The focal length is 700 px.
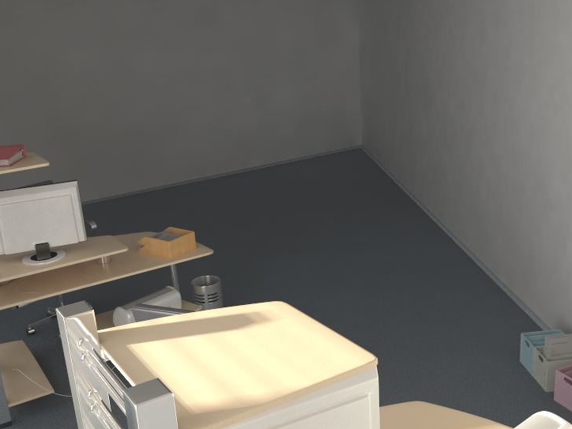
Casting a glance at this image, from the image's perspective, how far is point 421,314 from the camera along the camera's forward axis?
5063mm

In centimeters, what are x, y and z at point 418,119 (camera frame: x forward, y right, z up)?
(748, 140, 100)

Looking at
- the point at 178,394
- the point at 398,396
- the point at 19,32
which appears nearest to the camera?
the point at 178,394

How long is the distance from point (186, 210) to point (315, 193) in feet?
5.08

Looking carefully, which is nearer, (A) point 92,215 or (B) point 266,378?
(B) point 266,378

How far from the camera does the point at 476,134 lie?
576 cm

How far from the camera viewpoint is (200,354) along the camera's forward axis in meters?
1.58

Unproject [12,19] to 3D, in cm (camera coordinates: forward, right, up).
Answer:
(778, -302, 215)

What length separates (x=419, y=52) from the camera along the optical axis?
7.24 metres

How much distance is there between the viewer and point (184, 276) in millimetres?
6072

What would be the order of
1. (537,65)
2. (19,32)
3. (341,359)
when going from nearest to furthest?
(341,359)
(537,65)
(19,32)

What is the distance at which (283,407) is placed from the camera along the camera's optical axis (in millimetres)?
1706

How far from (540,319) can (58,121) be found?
5911 mm

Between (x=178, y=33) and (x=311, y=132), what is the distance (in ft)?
8.04

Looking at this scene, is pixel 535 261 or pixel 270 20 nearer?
pixel 535 261

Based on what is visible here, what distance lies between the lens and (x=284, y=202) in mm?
8101

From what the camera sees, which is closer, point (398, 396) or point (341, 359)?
point (341, 359)

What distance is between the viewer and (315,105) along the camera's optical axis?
10168 mm

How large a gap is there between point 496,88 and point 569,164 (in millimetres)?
1224

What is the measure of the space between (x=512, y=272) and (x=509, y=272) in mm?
63

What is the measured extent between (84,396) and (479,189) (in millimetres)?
4654

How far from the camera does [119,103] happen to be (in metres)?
8.62

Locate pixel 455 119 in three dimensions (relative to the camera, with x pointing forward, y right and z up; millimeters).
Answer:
(6265, 1500, 837)
